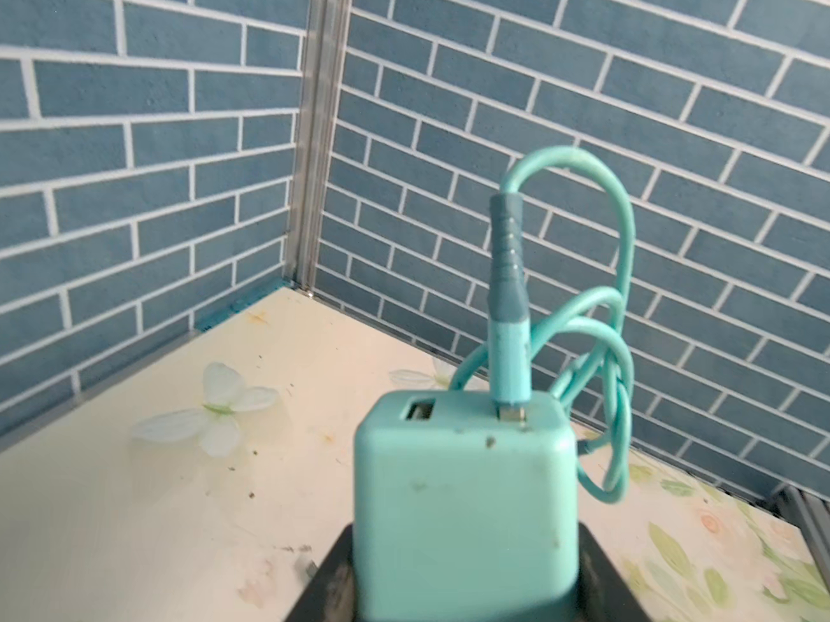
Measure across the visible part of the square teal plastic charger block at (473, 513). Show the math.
True size ≈ 3.8 cm
Endpoints: (355, 515), (577, 513)
Size in pixels = √((577 - 355)² + (515 - 513)²) = 222 px
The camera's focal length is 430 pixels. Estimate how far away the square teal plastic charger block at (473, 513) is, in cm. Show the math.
Depth = focal length · true size / size in pixels = 430 · 3.8 / 222 = 7.4 cm
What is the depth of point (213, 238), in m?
0.481
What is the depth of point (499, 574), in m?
0.072
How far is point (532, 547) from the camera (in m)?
0.071
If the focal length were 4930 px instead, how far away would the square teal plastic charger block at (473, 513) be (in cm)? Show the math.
Depth = focal length · true size / size in pixels = 4930 · 3.8 / 222 = 84.4 cm
